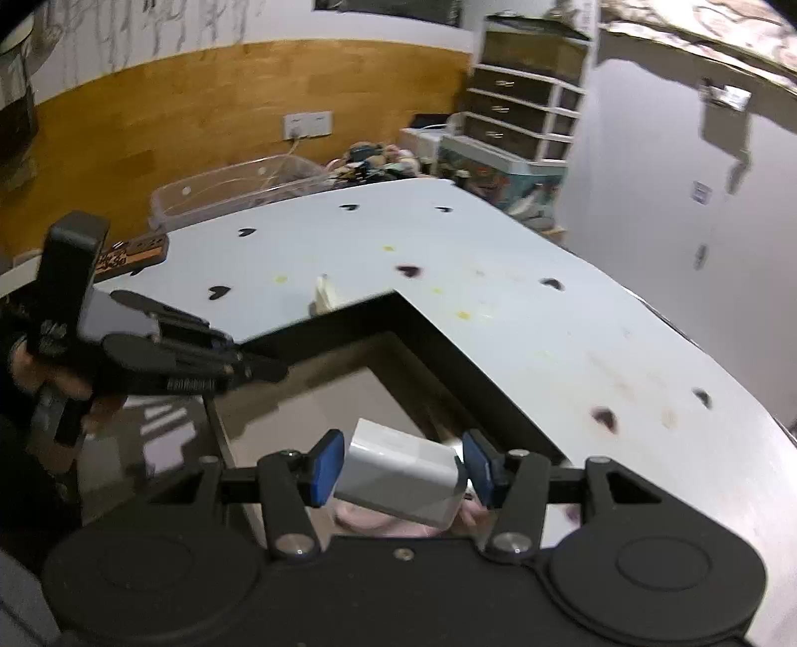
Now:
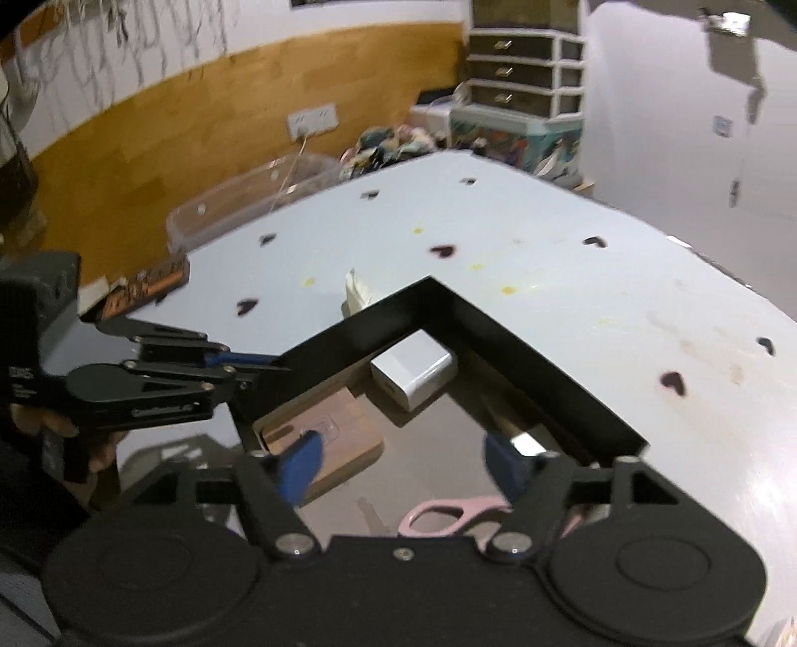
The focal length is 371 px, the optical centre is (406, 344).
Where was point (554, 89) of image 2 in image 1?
[545, 133]
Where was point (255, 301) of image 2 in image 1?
[227, 289]
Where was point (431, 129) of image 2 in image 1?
[418, 152]
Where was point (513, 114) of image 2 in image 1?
[500, 152]
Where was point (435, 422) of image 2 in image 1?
[379, 422]
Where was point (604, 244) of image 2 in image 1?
[561, 287]
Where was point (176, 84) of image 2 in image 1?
[188, 61]
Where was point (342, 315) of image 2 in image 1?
[309, 314]
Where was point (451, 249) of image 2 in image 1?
[417, 270]
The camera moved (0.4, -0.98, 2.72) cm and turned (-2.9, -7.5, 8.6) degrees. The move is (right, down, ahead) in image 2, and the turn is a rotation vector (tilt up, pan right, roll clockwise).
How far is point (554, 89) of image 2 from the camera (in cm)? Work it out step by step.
Match in image 1: (545, 133)
Lens distortion: too large to triangulate
Depth by eye: about 80.2 cm
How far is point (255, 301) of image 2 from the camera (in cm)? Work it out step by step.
Match in image 1: (227, 289)
Lens distortion: too large to triangulate
Depth by eye: about 40.3 cm
